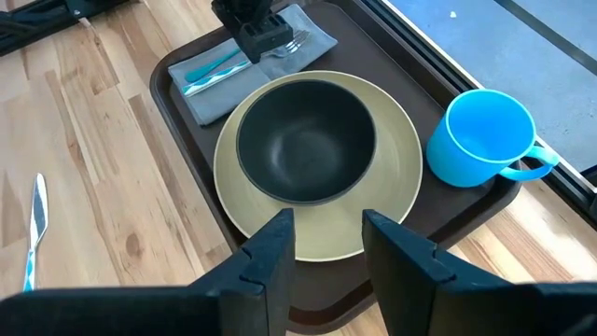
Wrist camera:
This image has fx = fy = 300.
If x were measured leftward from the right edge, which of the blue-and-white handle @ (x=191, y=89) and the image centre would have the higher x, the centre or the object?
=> The object
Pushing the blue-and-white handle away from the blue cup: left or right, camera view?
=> Left
